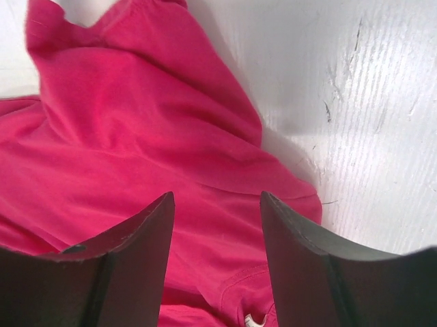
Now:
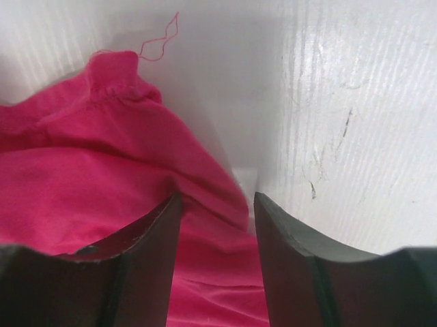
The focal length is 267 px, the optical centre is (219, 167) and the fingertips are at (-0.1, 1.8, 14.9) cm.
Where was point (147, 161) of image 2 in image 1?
[174, 73]
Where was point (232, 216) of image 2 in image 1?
[246, 130]
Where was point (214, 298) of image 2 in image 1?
[227, 208]
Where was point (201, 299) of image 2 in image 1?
[213, 208]
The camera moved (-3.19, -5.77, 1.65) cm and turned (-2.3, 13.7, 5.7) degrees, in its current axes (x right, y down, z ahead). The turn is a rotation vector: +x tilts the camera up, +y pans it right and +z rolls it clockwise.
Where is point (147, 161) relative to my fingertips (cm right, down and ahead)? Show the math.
Same point in image 1: (174, 73)
Lens distortion: small
With the camera's turn undone = (174, 73) rotated by (2.3, -13.7, -5.7) degrees = (92, 62)
Disparity in y = 62 - 161 = -99 px
Pixels from centre = 62 - 167 = -105 px
Depth = (focal length · move down - pixels from centre · move ahead) / disparity = (267 · (-5.77) - (-105) · 1.65) / (-99) = (-1540.59 - (-173.25)) / (-99) = -1367.34 / (-99) = 13.8 cm
Right of the camera = (x - centre x) · depth / focal length = (147 - 219) · 13.8 / 267 = -3.7 cm
Down from the camera = (y - centre y) · depth / focal length = (161 - 167) · 13.8 / 267 = -0.3 cm
From the fingertips = (right, down, depth) - fingertips = (-3.7, -0.3, 13.8) - (-0.1, 1.8, 14.9) = (-3.6, -2.1, -1.1) cm
Between the fingers? no
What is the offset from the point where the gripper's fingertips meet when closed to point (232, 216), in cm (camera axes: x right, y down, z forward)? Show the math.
Same point in image 1: (246, 130)
Lens distortion: small
With the camera's turn undone = (246, 130) rotated by (2.3, -13.7, -5.7) degrees = (177, 119)
Disparity in y = 119 - 216 = -97 px
Pixels from centre = 119 - 167 = -48 px
Depth = (focal length · move down - pixels from centre · move ahead) / disparity = (267 · (-5.77) - (-48) · 1.65) / (-97) = (-1540.59 - (-79.2)) / (-97) = -1461.39 / (-97) = 15.1 cm
Right of the camera = (x - centre x) · depth / focal length = (232 - 219) · 15.1 / 267 = 0.7 cm
Down from the camera = (y - centre y) · depth / focal length = (216 - 167) · 15.1 / 267 = 2.8 cm
From the fingertips = (right, down, depth) - fingertips = (0.7, 2.8, 15.1) - (-0.1, 1.8, 14.9) = (0.8, 1.0, 0.2) cm
Between the fingers? yes
